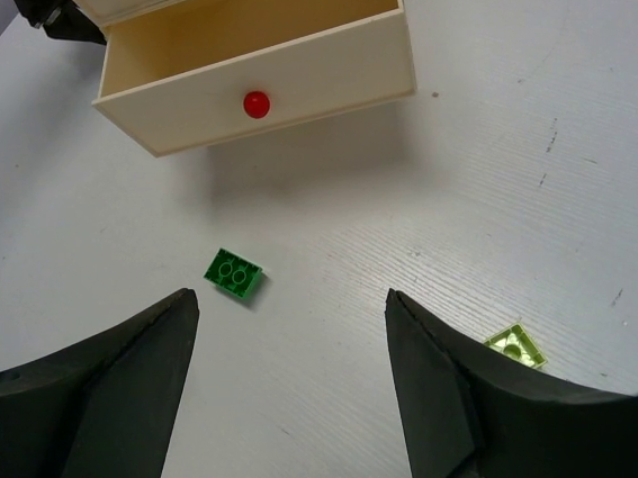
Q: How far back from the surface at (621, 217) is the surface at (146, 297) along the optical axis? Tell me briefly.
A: Looks like 10 cm.
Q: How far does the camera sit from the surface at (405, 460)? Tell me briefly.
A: Roughly 31 cm from the viewpoint.
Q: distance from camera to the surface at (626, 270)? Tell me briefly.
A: It's roughly 32 cm from the lens.
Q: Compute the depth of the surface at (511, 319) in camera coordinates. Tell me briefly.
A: Depth: 33 cm.
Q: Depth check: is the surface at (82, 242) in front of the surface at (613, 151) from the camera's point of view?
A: no
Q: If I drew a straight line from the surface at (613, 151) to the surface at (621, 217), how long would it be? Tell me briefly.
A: Roughly 6 cm in a straight line.
